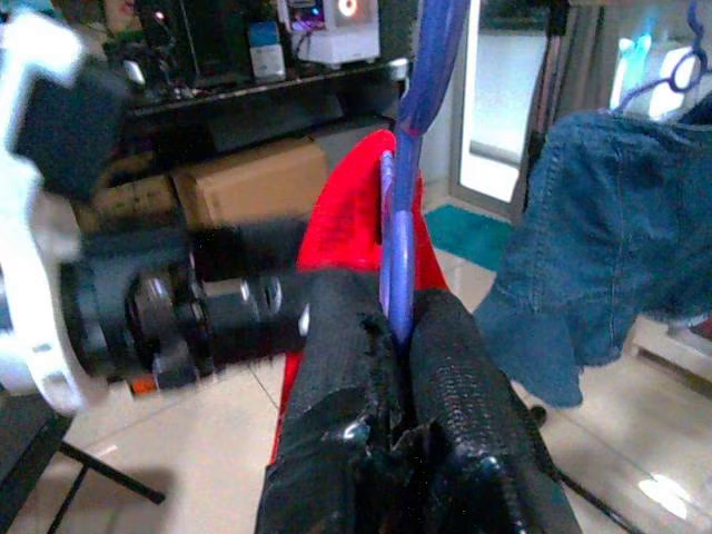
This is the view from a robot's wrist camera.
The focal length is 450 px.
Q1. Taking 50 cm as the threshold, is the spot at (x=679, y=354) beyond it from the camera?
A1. Yes.

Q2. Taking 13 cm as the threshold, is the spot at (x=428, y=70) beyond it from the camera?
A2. No.

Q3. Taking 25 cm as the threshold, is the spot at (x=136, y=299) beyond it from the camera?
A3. No.

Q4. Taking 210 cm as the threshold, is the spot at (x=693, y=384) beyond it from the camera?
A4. No.

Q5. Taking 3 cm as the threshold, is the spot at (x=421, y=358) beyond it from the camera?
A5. Yes.

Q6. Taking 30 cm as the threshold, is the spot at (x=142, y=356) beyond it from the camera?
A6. No.

